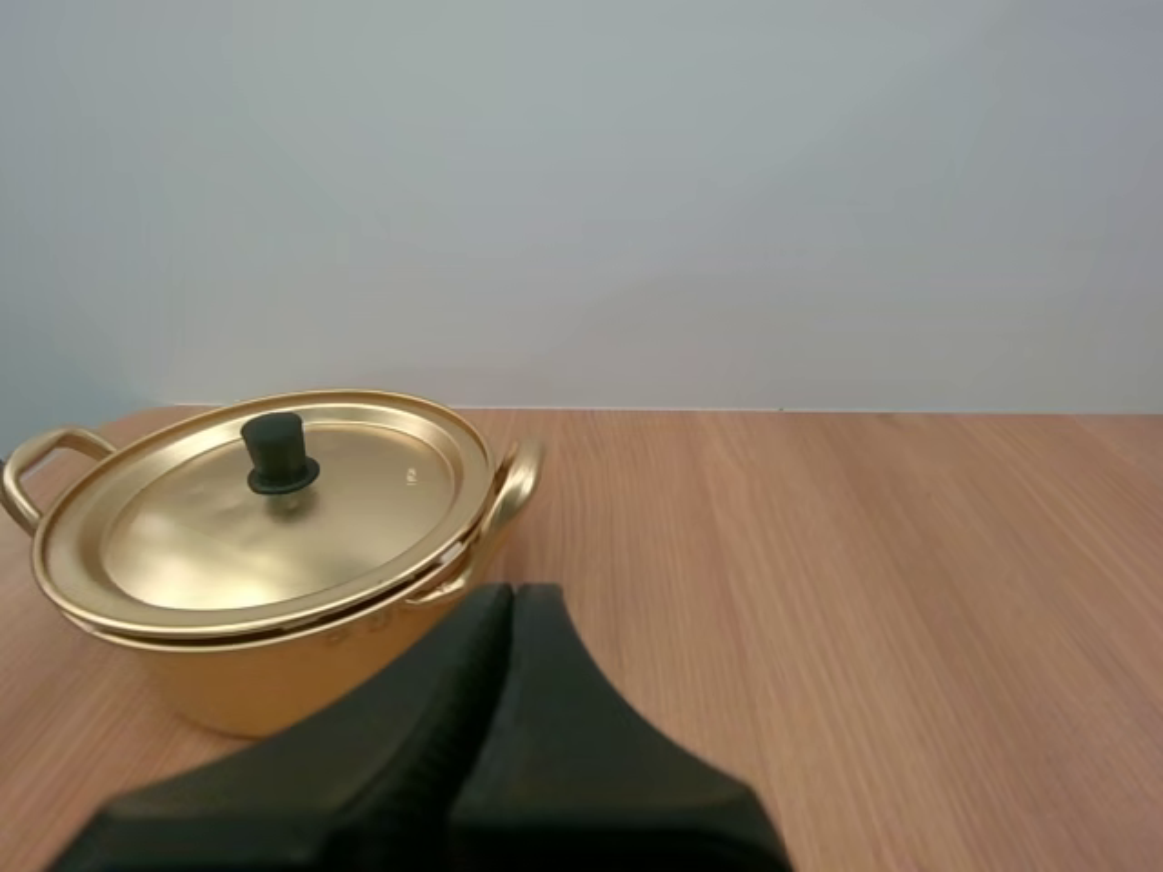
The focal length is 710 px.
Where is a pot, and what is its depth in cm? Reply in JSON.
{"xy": [257, 663], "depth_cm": 23.2}
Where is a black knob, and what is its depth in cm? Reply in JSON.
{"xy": [278, 453], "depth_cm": 27.4}
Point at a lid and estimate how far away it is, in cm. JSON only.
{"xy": [238, 535], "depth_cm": 25.8}
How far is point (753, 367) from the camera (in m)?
0.487
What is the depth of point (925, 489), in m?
0.415
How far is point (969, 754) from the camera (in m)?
0.260
